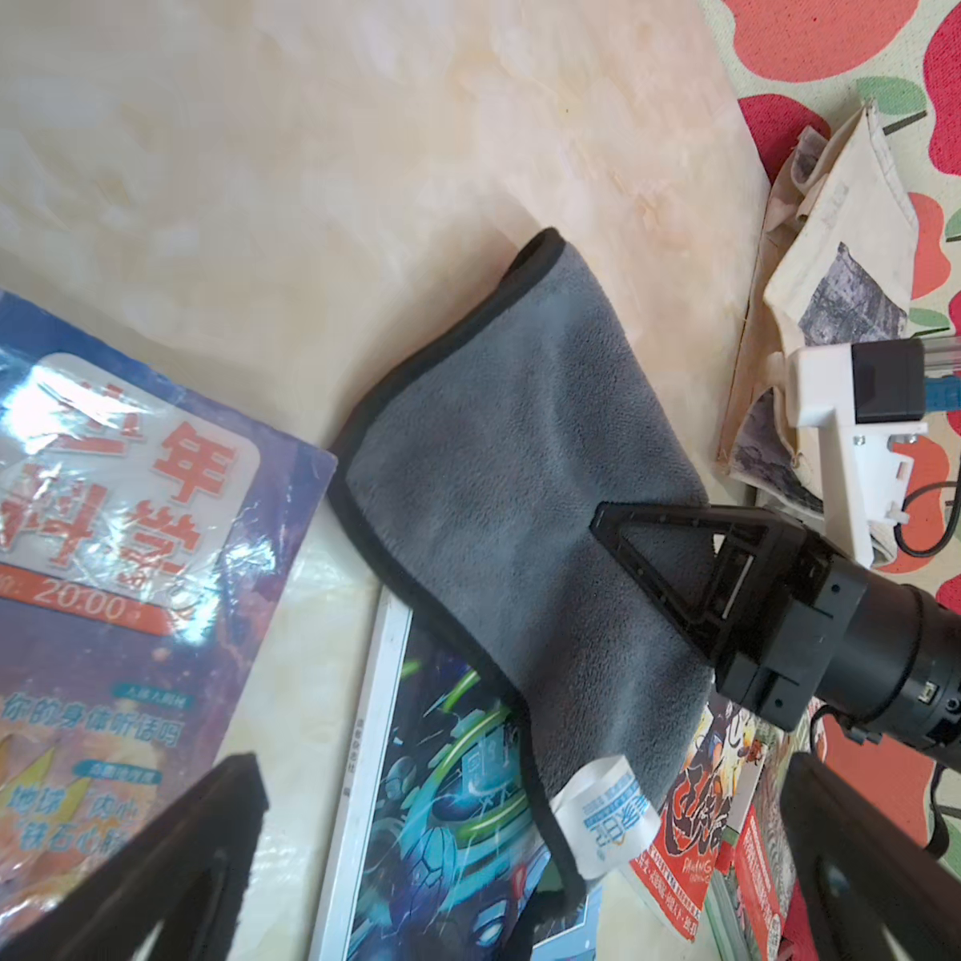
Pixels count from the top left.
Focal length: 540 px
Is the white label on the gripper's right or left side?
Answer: right
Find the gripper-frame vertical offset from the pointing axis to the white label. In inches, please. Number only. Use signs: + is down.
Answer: 5.6
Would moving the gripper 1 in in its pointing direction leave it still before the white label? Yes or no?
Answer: yes
